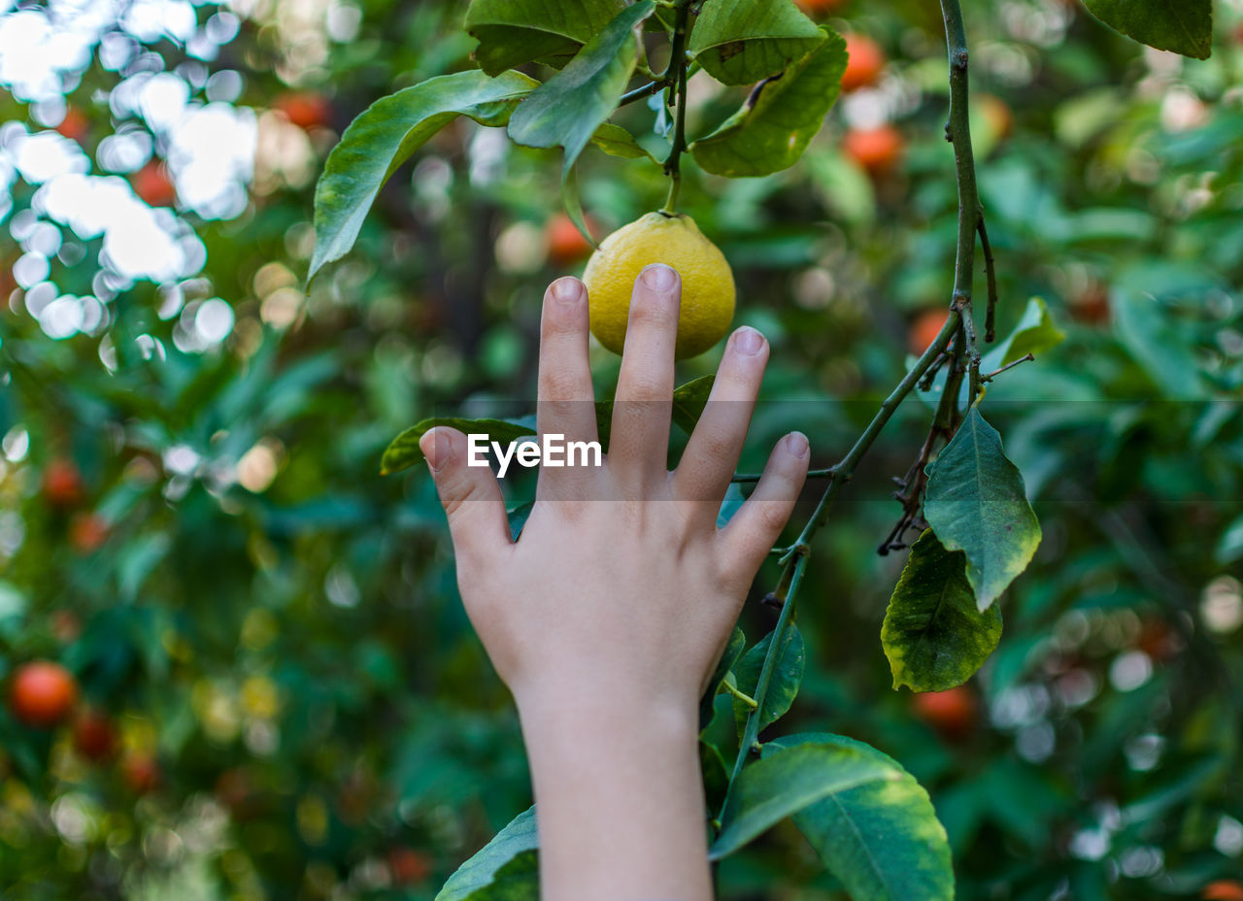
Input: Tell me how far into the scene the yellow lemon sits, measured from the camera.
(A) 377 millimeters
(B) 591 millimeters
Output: (B)
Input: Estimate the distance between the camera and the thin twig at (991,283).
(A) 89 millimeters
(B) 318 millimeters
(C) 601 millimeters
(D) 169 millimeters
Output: (C)
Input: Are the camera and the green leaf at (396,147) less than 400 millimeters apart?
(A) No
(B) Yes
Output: (A)
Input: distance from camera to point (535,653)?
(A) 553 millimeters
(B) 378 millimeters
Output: (A)
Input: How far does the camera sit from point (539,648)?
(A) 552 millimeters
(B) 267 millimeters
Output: (A)
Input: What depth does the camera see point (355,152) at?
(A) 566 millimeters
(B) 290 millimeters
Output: (A)
